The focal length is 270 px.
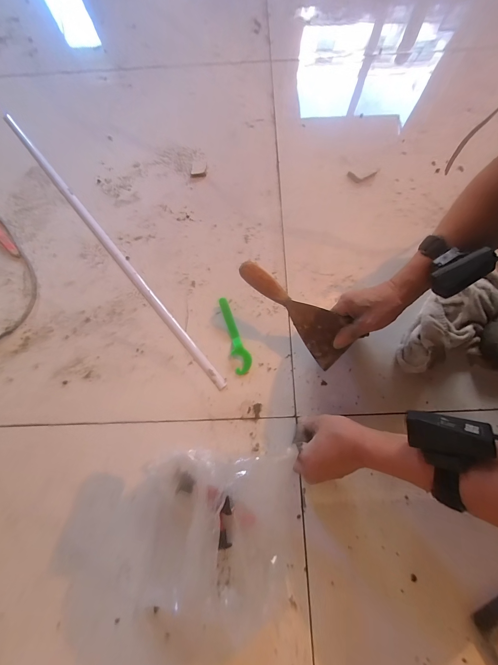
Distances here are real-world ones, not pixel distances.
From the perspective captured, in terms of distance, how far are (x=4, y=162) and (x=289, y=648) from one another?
0.990 metres

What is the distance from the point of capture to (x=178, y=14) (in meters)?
0.630

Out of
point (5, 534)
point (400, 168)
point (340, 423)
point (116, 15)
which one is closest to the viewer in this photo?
point (340, 423)

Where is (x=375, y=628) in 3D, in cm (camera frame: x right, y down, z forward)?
(17.7, 41.1, 38.4)

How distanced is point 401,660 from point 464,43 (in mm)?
1372

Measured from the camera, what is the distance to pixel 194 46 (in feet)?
2.096

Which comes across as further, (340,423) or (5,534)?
(5,534)

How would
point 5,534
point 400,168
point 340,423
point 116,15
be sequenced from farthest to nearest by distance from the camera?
point 116,15 > point 400,168 > point 5,534 > point 340,423

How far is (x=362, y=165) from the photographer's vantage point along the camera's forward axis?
0.538 meters

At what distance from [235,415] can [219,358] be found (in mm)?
99

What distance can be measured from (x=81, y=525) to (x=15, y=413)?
8.42 inches

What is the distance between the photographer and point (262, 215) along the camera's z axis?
0.535 metres

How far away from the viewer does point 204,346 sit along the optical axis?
488 mm

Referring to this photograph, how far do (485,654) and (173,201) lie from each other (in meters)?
0.845

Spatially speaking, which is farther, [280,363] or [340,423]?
[280,363]

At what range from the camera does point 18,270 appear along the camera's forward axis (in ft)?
1.712

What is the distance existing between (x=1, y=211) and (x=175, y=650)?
2.643 ft

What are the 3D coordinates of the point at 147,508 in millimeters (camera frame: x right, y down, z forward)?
(-153, 266, 419)

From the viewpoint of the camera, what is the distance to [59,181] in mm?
559

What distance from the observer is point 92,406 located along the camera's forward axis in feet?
1.547

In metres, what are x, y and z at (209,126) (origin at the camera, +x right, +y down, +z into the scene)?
(-0.082, -0.436, 0.572)

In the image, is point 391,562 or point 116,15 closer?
point 391,562

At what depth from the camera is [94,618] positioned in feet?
1.291
